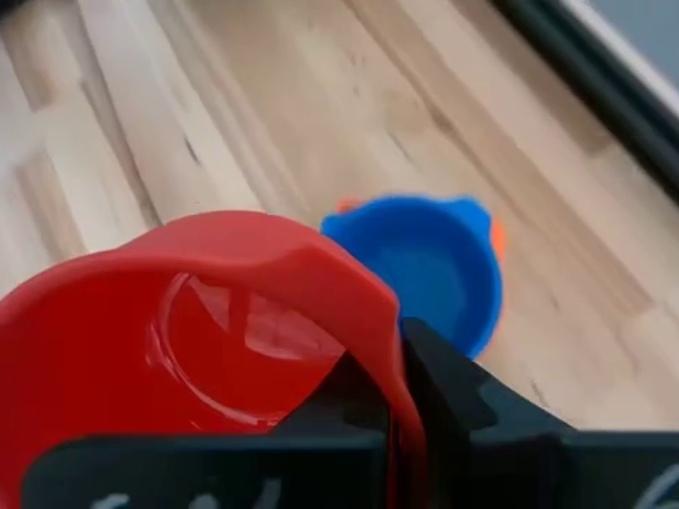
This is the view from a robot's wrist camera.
- does the camera sit more than 40 centimetres from the spot at pixel (457, 176)
- No
- Out of the spot at pixel (335, 393) and the spot at pixel (317, 108), which is closer in? Reply in plain English.
- Checking the spot at pixel (335, 393) against the spot at pixel (317, 108), the one with less depth is the spot at pixel (335, 393).
- quick q: the spot at pixel (567, 177) under 14 centimetres from the cam?
- No
- How far is the spot at pixel (317, 108) away from the spot at pixel (335, 393)? Reply in plain English.
- In the real scene, the spot at pixel (317, 108) and the spot at pixel (335, 393) are separated by 24.4 centimetres, point to point.
- Now find how far the spot at pixel (567, 177) is from the spot at pixel (457, 176). Reply in plain English.
- The vector from the spot at pixel (457, 176) to the spot at pixel (567, 177) has a length of 5.7 centimetres.
